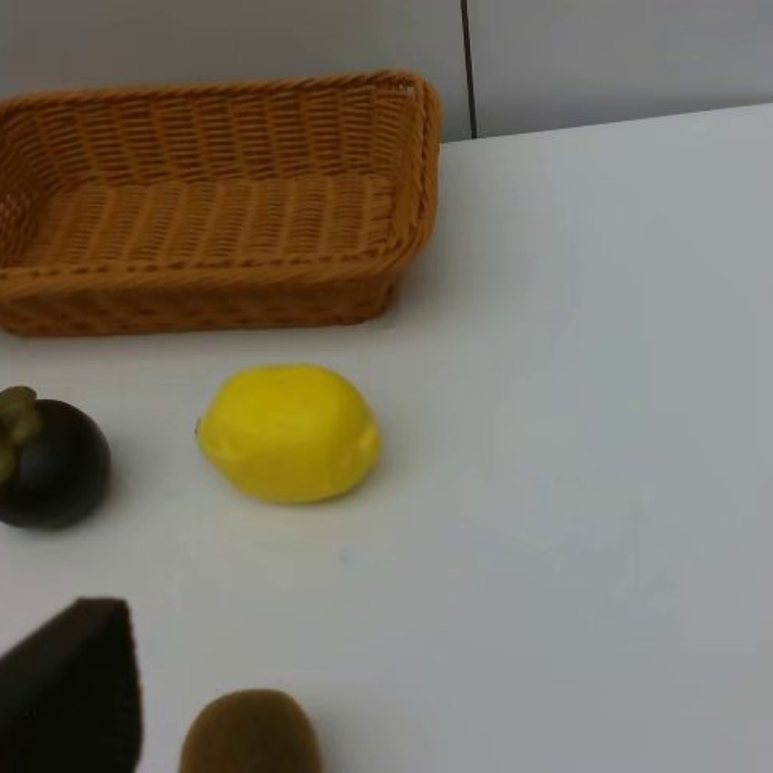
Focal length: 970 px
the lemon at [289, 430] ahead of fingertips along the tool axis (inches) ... 11.7
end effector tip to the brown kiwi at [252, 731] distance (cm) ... 25.4
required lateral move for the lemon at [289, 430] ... left
